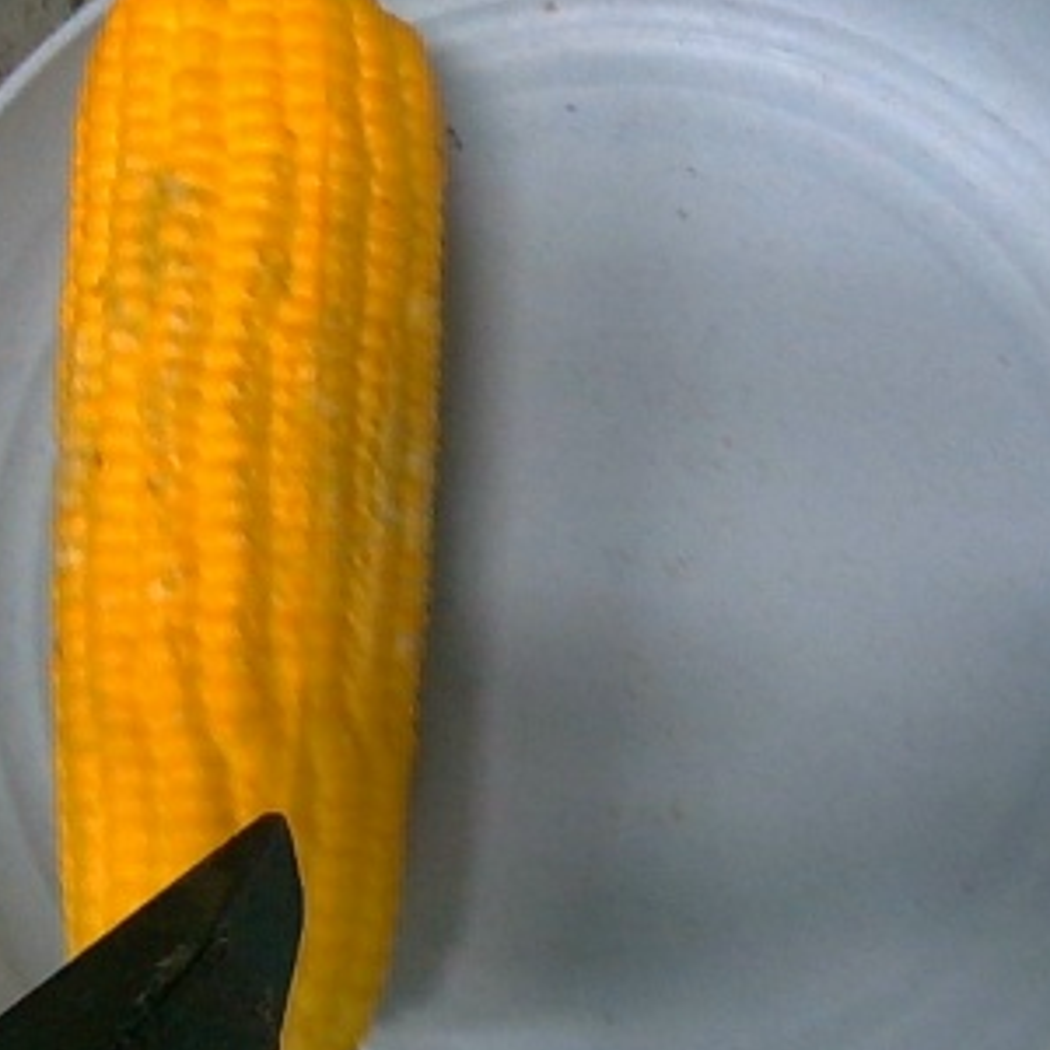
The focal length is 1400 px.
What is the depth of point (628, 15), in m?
0.23
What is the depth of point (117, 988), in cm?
8.0
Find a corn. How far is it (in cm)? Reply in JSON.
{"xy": [253, 278], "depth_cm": 17.8}
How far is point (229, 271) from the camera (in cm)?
17.8
